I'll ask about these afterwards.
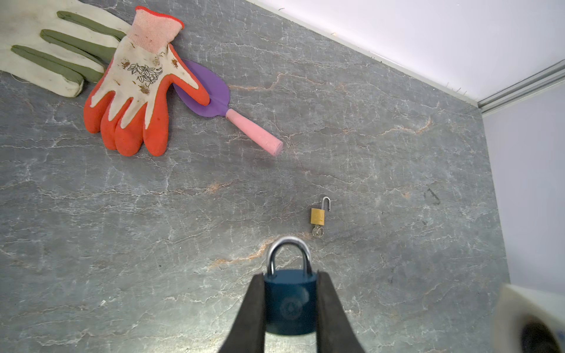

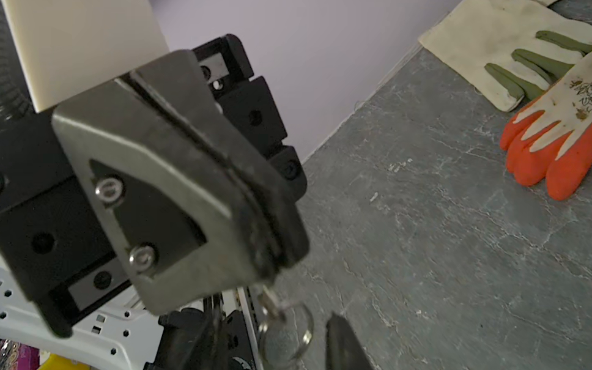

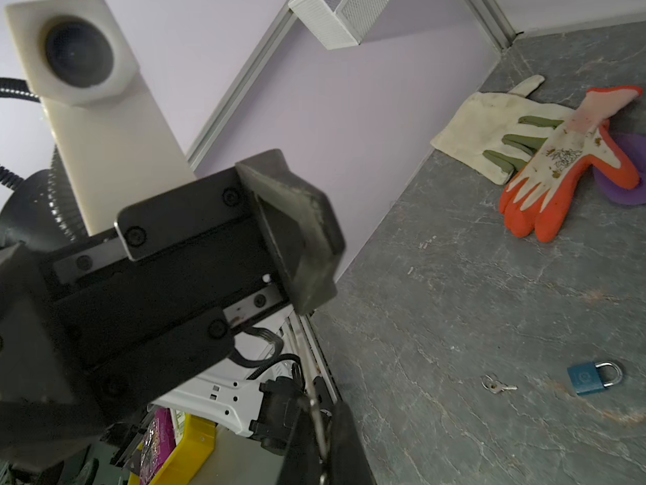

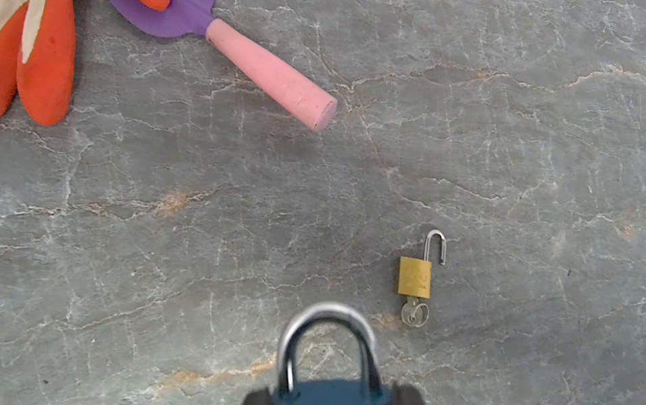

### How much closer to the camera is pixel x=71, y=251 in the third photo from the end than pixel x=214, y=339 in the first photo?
0.128 m

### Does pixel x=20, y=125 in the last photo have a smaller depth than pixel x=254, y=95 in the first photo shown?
yes

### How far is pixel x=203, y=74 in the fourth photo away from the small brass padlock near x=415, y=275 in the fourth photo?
0.199 m

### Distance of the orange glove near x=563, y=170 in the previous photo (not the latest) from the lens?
0.450 m

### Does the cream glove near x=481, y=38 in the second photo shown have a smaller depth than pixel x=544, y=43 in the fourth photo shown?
no

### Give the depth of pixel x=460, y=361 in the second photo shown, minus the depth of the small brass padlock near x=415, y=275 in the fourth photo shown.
0.101 m

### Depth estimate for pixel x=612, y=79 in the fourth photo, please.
0.431 m

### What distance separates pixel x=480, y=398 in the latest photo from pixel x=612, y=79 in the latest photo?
0.308 m

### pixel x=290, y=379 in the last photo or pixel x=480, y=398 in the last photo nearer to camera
pixel x=290, y=379 in the last photo

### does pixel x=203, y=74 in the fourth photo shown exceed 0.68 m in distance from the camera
no

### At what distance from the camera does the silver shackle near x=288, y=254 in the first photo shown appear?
0.313 m

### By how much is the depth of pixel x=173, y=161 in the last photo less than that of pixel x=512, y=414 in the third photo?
0.088 m

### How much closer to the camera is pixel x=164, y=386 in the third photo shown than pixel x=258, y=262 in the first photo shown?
0.162 m

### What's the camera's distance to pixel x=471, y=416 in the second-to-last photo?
0.420 m

